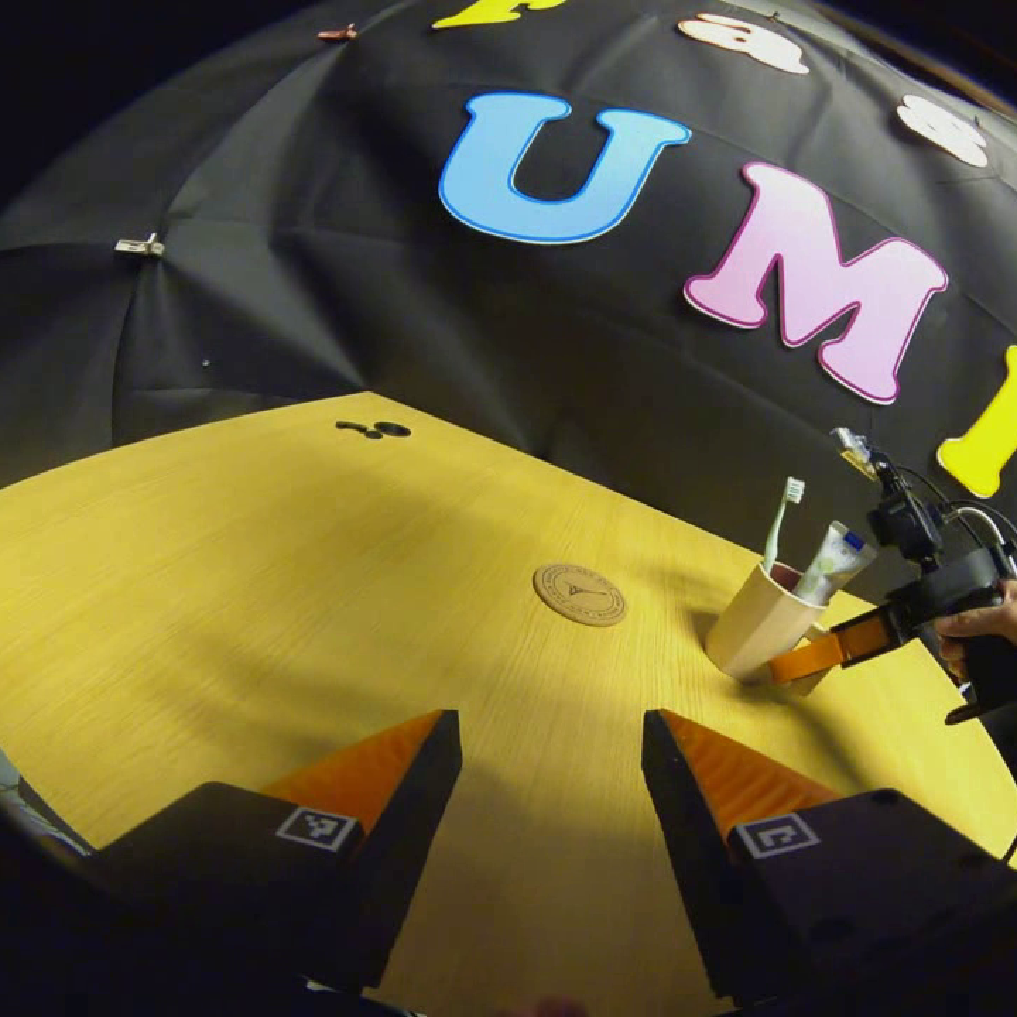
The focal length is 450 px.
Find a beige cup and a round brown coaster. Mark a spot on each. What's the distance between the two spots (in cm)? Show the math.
Beige cup: at (766, 623), depth: about 33.4 cm
Round brown coaster: at (578, 591), depth: about 40.1 cm
Gap across the image: about 15.4 cm
Depth gap = 40.1 - 33.4 = 6.7 cm
Distance = sqrt(gap across the image^2 + depth gap^2) = sqrt(15.4^2 + 6.7^2) = 16.8 cm
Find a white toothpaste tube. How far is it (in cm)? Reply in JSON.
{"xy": [841, 560], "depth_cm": 31.1}
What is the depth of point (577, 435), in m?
0.66
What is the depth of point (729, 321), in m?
0.51
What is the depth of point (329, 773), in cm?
9.4
